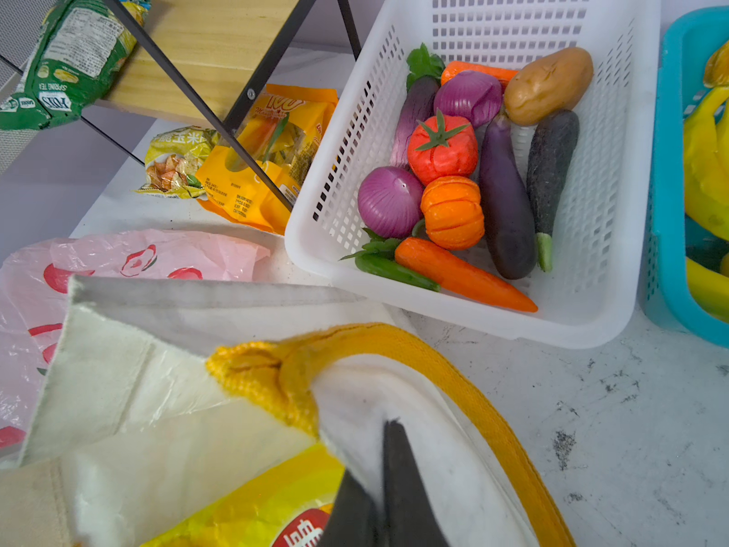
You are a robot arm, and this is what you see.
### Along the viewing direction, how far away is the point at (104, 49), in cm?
Close to 29.7 cm.

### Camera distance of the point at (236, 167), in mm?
Around 378 mm.

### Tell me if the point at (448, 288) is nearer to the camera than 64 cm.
yep

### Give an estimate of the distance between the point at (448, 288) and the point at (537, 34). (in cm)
I get 29.8 cm.

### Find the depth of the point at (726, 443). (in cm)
That's 22.5 cm.

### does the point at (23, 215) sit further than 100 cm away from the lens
nope

